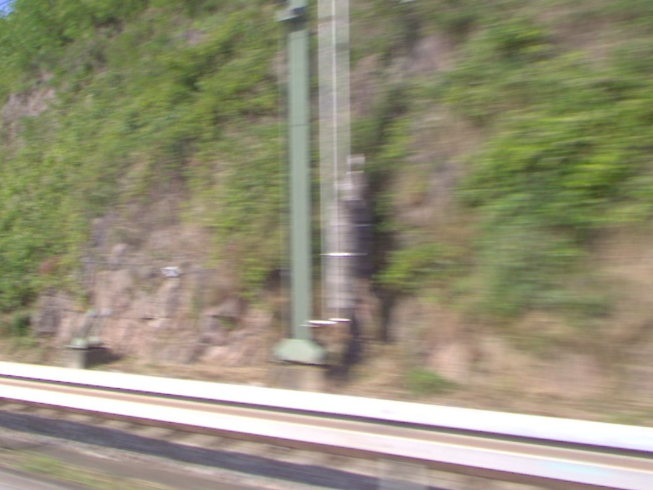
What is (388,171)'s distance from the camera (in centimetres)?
1101

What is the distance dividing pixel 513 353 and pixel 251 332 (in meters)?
4.47

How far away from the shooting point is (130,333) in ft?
42.4

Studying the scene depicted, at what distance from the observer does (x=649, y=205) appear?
29.8ft

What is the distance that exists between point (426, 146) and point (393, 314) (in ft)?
8.75

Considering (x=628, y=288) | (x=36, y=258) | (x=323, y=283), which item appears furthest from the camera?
(x=36, y=258)

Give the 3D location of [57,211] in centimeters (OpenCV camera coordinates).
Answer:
(-710, -87, 1616)

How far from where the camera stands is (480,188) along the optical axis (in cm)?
982

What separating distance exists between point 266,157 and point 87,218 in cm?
566

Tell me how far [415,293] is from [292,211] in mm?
2273

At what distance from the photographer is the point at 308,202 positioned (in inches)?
403

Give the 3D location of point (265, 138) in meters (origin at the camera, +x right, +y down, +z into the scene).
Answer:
(-1.33, -2.19, 13.74)

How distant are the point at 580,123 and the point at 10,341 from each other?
484 inches

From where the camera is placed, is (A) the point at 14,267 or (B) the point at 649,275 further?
(A) the point at 14,267

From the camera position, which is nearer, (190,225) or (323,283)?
(323,283)

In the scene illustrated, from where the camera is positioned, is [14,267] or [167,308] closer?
[167,308]

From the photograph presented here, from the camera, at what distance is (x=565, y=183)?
9.21 metres

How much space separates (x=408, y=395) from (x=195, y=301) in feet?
15.0

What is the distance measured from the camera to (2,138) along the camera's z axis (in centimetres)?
2364

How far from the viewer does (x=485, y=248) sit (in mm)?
9803

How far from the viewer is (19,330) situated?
1409 centimetres

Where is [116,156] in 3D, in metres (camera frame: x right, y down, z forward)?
(-5.22, -2.11, 15.45)

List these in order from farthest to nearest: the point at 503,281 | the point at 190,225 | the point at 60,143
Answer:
the point at 60,143 → the point at 190,225 → the point at 503,281
